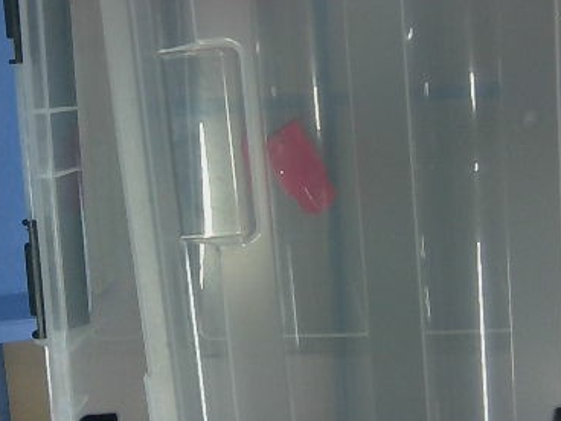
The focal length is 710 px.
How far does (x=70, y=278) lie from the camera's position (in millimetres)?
315

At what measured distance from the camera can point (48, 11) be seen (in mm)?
291

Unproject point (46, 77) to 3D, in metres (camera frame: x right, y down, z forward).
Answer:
(-0.098, -0.056, 0.293)

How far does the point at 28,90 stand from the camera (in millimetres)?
296

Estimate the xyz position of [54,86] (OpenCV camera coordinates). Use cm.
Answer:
(-9.6, -5.3, 29.8)

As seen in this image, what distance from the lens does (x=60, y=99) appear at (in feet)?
0.994

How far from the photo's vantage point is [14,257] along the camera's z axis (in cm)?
48.3

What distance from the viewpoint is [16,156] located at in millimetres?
468

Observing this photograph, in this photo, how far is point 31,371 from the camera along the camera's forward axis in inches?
19.74

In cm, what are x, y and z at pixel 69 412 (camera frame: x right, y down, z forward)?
(-9.4, 9.0, 32.0)

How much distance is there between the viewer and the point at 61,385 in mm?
318

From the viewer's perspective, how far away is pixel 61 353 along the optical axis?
31.4cm
